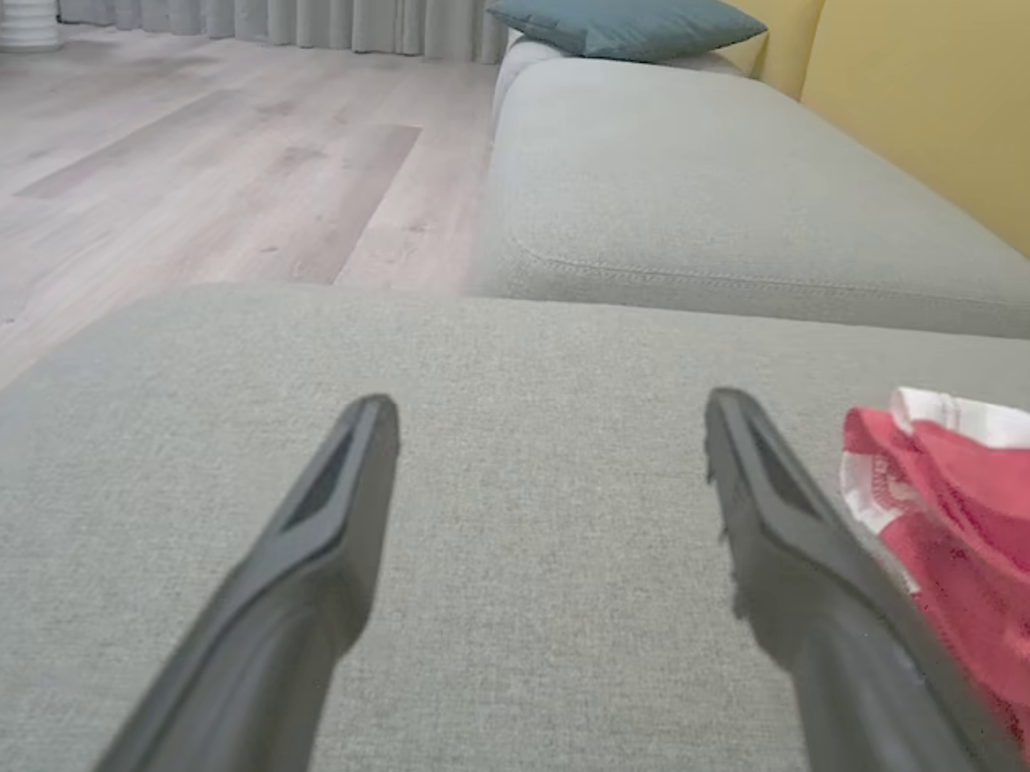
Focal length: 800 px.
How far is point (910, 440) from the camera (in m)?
0.237
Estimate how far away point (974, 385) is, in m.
0.444
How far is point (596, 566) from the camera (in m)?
0.292
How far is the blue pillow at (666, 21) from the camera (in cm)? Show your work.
True size ≈ 58.6 cm
Edges: (503, 21), (759, 21)
Size in pixels = 759 - 503 = 256 px
Distance from the camera = focal length · true size / size in pixels = 800 · 58.6 / 256 = 183.1 cm
